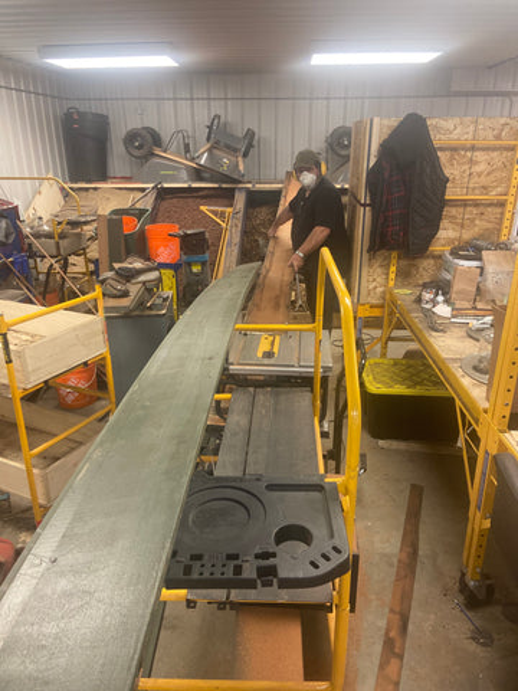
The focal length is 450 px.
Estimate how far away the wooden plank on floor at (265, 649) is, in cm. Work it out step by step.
Endpoints: (269, 608), (269, 681)
Actual size: about 24.8 cm
Size in pixels = 681 - 608 = 73 px
Depth = focal length * actual size / size in pixels = 450 * 24.8 / 73 = 152.9 cm
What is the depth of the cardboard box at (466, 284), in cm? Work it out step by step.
Endpoints: (467, 266), (460, 309)
Actual size: about 32.8 cm
Size in pixels = sqrt((467 - 460)^2 + (309 - 266)^2) = 44 px
Depth = focal length * actual size / size in pixels = 450 * 32.8 / 44 = 335.5 cm
